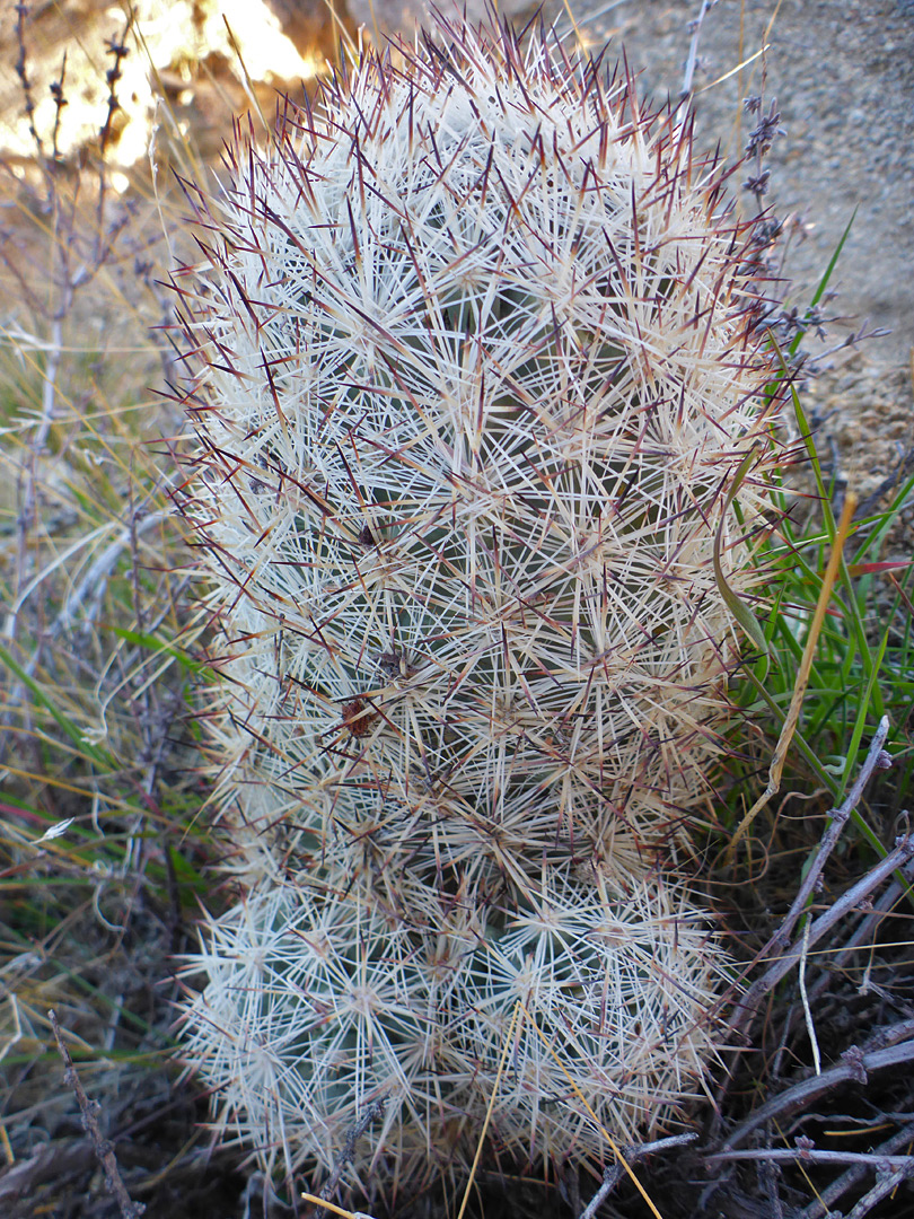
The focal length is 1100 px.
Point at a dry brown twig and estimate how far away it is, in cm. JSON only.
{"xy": [809, 886], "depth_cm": 14.4}
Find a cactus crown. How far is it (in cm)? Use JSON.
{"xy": [469, 570], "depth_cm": 13.3}
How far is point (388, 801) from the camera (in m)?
0.151
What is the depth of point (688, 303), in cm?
14.1
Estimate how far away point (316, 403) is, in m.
0.139
